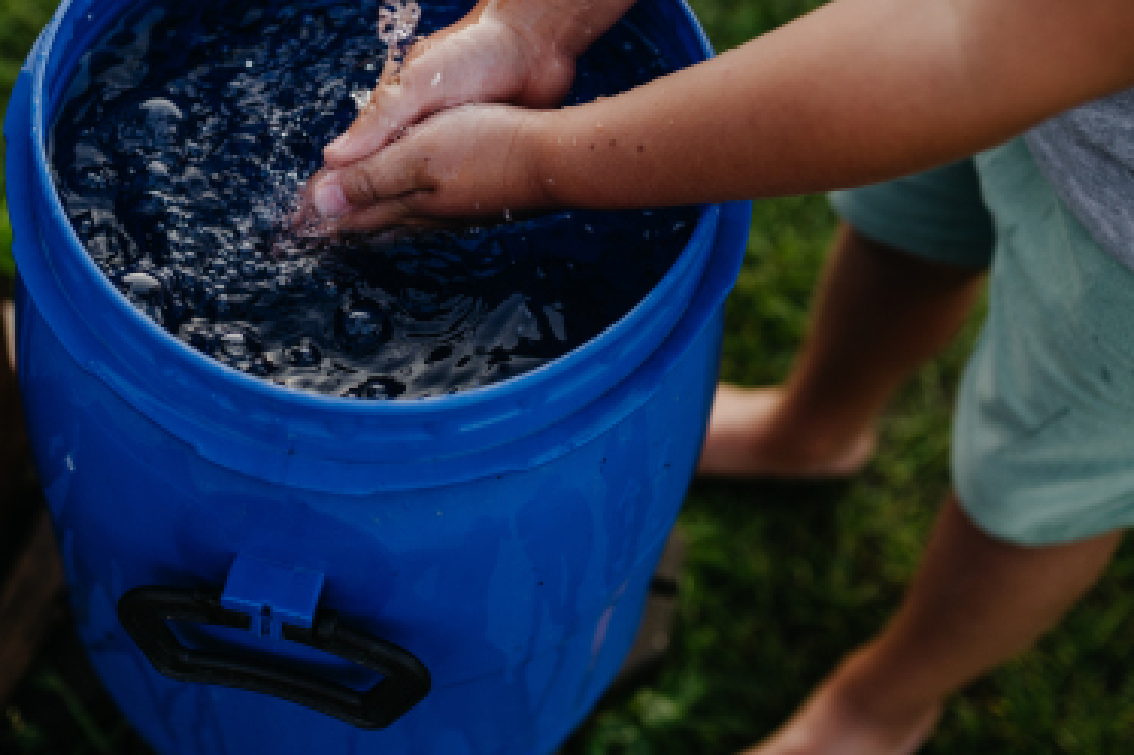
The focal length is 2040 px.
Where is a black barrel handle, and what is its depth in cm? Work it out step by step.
Position in the image: (271, 671)
Endpoints: (119, 617), (426, 695)
Size in pixels = √((426 − 119)² + (695 − 617)²) = 317 px
True size ≈ 14.1 cm
Distance from the camera = focal length × true size ÷ size in pixels = 2040 × 14.1 ÷ 317 = 90.7 cm
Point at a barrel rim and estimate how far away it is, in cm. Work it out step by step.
Position in the image: (207, 368)
Endpoints: (25, 77), (668, 319)
Size in pixels = √((668 − 25)² + (319 − 77)²) = 687 px
True size ≈ 30.8 cm
Distance from the camera = focal length × true size ÷ size in pixels = 2040 × 30.8 ÷ 687 = 91.5 cm
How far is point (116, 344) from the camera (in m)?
0.884
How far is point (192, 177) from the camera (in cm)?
100.3
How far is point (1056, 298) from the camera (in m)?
1.010
